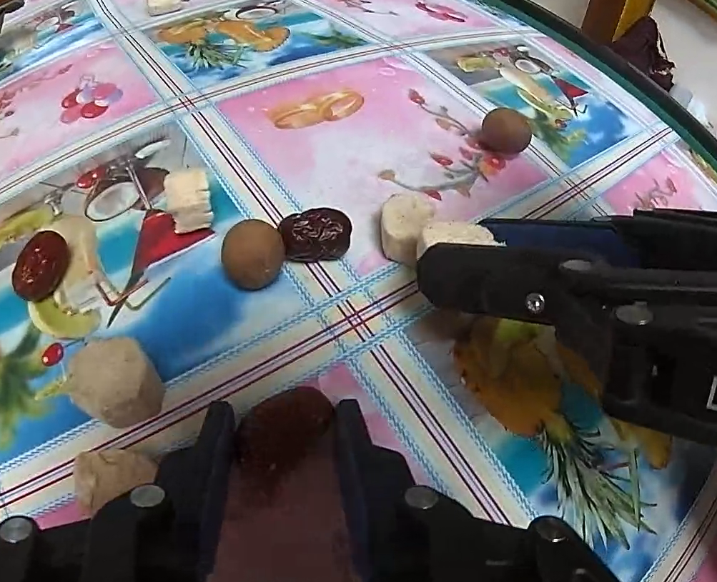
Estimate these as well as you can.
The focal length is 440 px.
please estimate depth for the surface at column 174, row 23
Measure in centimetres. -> 27.5 cm
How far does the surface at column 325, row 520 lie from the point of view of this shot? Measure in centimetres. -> 11.1 cm
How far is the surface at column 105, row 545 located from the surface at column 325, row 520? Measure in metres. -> 0.068 m
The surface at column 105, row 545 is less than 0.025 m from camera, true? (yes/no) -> No
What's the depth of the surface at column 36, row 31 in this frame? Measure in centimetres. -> 27.3 cm
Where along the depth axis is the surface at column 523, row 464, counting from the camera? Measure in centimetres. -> 12.7 cm
